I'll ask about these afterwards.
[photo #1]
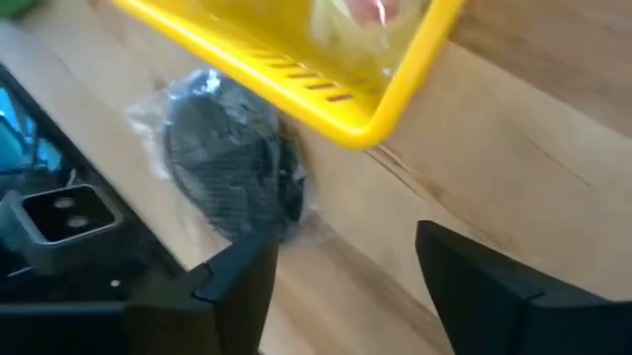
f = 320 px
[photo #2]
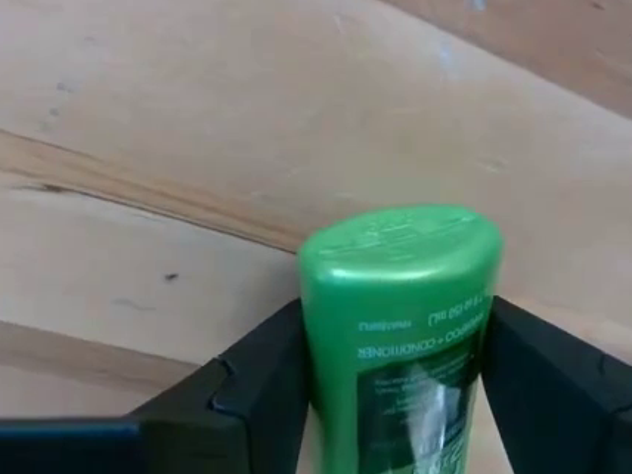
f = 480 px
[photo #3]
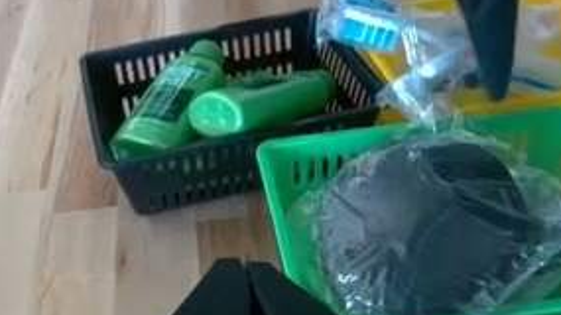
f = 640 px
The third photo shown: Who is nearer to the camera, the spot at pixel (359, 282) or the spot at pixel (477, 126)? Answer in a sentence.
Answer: Of the spot at pixel (359, 282) and the spot at pixel (477, 126), nearest the camera position is the spot at pixel (359, 282).
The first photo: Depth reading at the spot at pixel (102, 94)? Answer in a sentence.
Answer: The picture puts the spot at pixel (102, 94) at a depth of 21.6 cm.
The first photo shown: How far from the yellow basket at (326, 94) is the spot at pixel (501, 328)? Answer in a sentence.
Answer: The actual distance between the spot at pixel (501, 328) and the yellow basket at (326, 94) is close to 6.8 cm.
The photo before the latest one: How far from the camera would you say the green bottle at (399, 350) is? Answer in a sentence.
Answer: Looking through the camera, the green bottle at (399, 350) is about 7.9 cm away.
